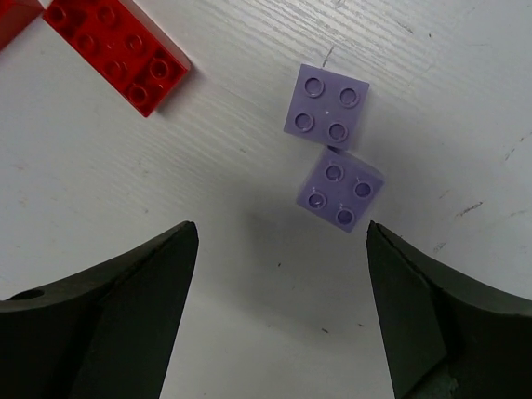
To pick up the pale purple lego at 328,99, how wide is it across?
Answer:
31 mm
